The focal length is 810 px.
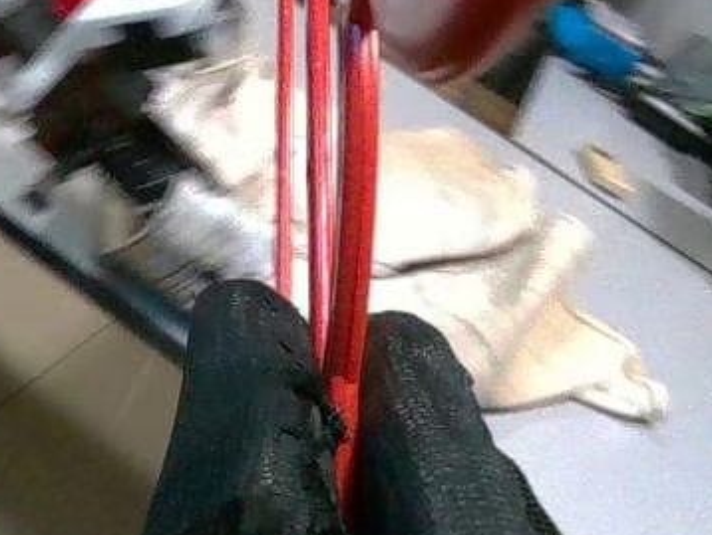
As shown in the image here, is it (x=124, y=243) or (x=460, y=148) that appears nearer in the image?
(x=124, y=243)

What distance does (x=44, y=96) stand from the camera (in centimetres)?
34.6

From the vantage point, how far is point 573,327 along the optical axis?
1.976ft

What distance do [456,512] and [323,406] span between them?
0.014m

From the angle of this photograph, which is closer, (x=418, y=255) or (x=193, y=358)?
(x=193, y=358)

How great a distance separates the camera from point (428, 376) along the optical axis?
7.7 centimetres

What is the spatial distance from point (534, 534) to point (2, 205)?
40.1 centimetres

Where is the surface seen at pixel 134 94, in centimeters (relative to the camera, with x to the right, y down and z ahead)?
(-10.1, -7.8, 35.7)

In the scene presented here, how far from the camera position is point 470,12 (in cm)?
6.3

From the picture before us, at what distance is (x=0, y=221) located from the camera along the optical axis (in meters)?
0.408

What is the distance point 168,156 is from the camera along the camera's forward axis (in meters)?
0.384

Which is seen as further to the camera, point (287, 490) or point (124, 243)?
point (124, 243)

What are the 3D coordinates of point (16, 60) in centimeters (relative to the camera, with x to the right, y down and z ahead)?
(-14.8, -9.0, 33.6)

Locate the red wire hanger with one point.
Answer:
[319,100]

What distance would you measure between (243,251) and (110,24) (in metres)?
0.132

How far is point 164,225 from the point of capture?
1.299 feet

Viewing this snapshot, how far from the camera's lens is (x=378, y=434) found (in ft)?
0.237

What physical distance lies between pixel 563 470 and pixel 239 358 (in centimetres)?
46.0
